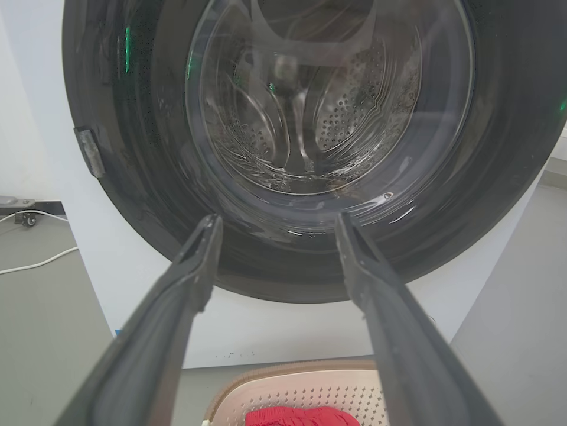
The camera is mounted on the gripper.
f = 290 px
Question: how far is point (201, 177) from the washing machine door seen at (144, 177) in real life
[centimetres]
Answer: 5.9 cm

Question: How far away does point (201, 177) sit from the point where this was shot (centimetres)?
Answer: 33.0 cm

Question: How far does the camera sit from the washing machine door seen at (144, 177) (centimetres)?
Answer: 29.8 cm

Question: Please tell me the depth of point (234, 141) as seen from the camera. [centimetres]
Answer: 34.7 cm

